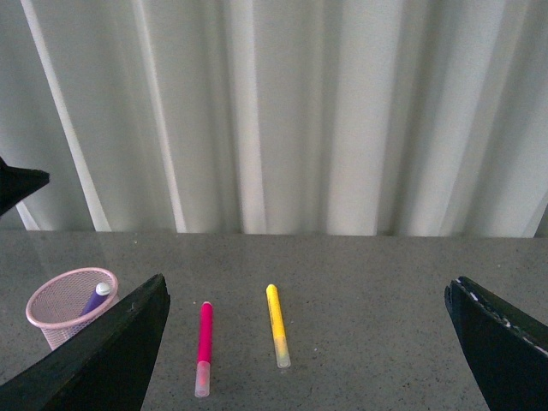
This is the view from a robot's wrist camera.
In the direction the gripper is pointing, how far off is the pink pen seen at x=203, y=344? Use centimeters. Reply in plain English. Along the gripper's pointing direction, the pink pen seen at x=203, y=344 lies ahead of the fingertips by 20.3 cm.
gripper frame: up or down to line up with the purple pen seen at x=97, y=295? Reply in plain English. In the gripper's own frame, pointing straight at the purple pen seen at x=97, y=295 requires the gripper to move down.
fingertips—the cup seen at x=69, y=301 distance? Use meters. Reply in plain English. Right now, the cup seen at x=69, y=301 is 0.392 m from the gripper tips.
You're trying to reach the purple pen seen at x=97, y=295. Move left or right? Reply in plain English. The purple pen seen at x=97, y=295 is positioned to the gripper's left.
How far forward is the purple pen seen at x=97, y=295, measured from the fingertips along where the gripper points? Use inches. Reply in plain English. Along the tool axis, the purple pen seen at x=97, y=295 sits beyond the tool tip by 7.8 in.
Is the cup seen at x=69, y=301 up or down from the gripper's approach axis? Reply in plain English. For pointing at the cup seen at x=69, y=301, the required vertical shift in the end effector's frame is down.
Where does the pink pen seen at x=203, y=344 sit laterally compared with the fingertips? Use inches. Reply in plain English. Lining my fingers up with the pink pen seen at x=203, y=344 takes a sideways move of 3.8 in to the left.
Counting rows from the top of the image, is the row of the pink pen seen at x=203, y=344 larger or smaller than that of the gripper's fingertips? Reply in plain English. The row number is larger for the pink pen seen at x=203, y=344.
